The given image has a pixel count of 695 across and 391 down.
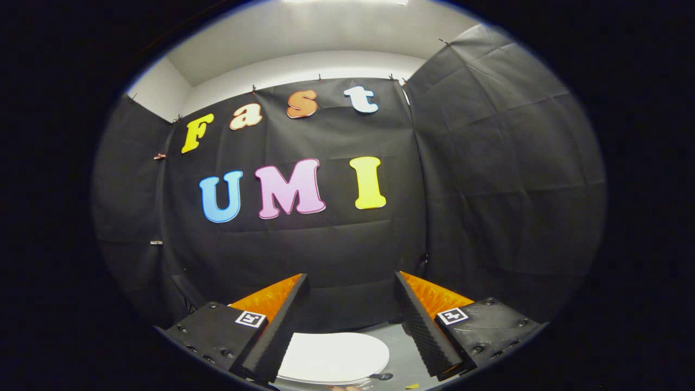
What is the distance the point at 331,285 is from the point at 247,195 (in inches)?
26.74

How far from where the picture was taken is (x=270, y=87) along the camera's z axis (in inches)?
35.48

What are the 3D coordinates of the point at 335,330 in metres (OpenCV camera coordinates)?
(-0.098, 0.861, 0.775)

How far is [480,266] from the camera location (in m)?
0.58

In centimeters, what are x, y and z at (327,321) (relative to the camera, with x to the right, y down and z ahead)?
(-14.2, 76.0, 77.2)

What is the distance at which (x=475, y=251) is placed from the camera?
62.4cm

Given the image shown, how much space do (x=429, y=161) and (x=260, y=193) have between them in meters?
0.89

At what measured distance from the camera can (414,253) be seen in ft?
2.87

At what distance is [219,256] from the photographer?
748 millimetres

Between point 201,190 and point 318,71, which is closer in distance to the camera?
point 201,190

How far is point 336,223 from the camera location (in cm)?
83.4

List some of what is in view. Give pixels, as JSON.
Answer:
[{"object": "small yellow scrap", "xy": [411, 386]}, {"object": "small square marker tag", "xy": [250, 319]}]

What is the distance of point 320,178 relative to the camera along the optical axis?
85.0cm

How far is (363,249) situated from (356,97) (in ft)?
3.29

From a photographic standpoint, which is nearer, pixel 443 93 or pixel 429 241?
pixel 443 93

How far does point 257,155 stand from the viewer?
2.762 ft

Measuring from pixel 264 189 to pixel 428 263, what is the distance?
100.6 cm

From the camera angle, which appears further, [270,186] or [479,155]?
[270,186]
